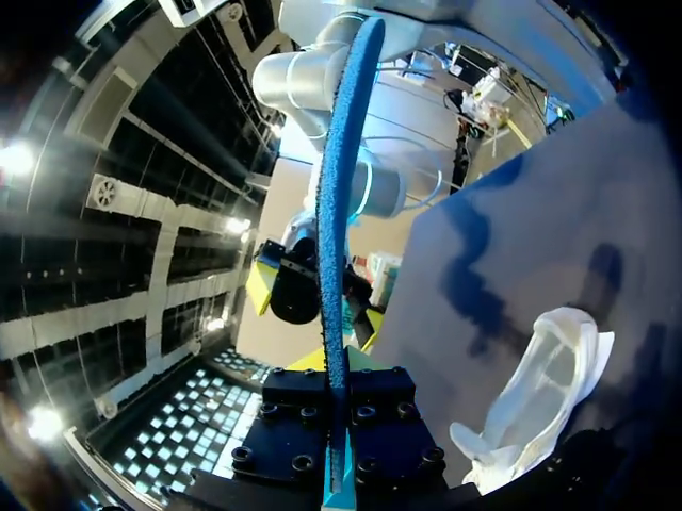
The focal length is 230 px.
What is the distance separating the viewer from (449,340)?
0.445 meters

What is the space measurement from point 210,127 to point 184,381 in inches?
316.08

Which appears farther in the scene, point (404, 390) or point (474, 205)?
point (474, 205)

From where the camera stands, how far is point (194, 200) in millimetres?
5248

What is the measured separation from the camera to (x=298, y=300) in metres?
0.274

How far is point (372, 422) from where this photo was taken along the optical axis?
0.061 meters

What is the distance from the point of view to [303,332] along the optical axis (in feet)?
8.045

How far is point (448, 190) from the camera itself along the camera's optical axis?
2143 millimetres

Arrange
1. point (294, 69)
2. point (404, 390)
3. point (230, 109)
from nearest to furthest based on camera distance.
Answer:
1. point (404, 390)
2. point (294, 69)
3. point (230, 109)

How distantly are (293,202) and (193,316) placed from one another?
669.5cm

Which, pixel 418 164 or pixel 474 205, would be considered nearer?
pixel 474 205

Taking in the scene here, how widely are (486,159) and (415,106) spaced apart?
3.549ft

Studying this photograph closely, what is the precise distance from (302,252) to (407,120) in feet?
8.440

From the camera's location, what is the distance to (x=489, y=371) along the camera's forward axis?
283mm

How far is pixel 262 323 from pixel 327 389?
8.540 feet

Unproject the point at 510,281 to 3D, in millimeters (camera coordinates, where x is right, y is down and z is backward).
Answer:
(301, 36, -310)

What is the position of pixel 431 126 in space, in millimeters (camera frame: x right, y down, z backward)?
(1068, -1568, -2121)

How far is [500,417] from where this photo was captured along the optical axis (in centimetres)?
13.9

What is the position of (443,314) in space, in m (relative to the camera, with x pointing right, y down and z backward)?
(0.262, 0.134, -0.511)

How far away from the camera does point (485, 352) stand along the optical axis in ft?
1.031

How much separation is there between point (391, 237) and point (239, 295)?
23.447ft

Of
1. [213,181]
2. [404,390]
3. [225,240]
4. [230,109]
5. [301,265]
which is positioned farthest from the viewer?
[225,240]

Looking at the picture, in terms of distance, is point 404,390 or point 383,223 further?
point 383,223
